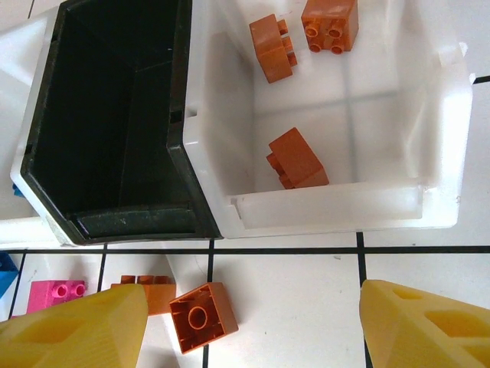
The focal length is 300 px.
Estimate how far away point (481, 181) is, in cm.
16.6
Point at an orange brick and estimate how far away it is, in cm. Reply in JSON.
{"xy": [298, 168], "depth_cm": 17.2}
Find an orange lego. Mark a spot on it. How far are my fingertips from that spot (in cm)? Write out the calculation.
Where the fingertips would meet: pixel (251, 299), depth: about 9.3 cm
Orange lego: pixel (274, 51), depth: about 20.2 cm
Ahead = object depth - fingertip depth = 20.2 - 9.3 = 10.9 cm
Right of the fingertips: about 1.8 cm
Down from the fingertips: about -12.5 cm
Distance = sqrt(ahead^2 + right^2 + down^2) = sqrt(10.9^2 + 1.8^2 + (-12.5)^2) = 16.7 cm
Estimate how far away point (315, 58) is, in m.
0.222
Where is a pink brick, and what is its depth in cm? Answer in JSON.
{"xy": [50, 293], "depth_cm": 22.1}
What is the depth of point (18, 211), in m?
0.281
